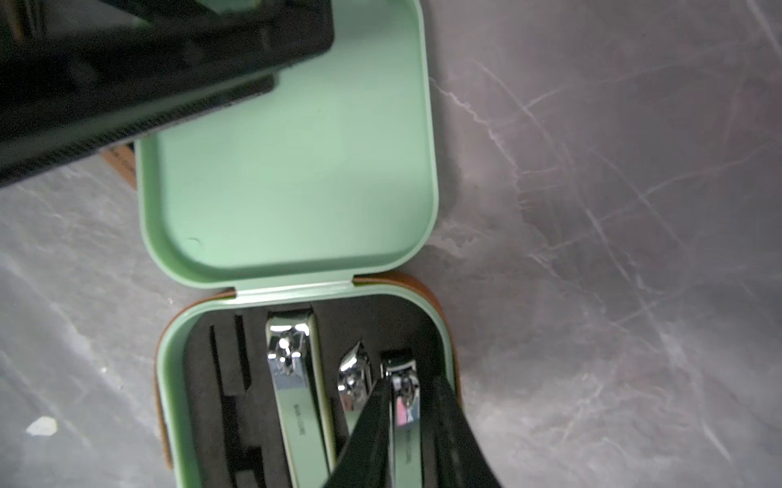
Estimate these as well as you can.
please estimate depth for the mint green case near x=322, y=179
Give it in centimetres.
About 10.0 centimetres.

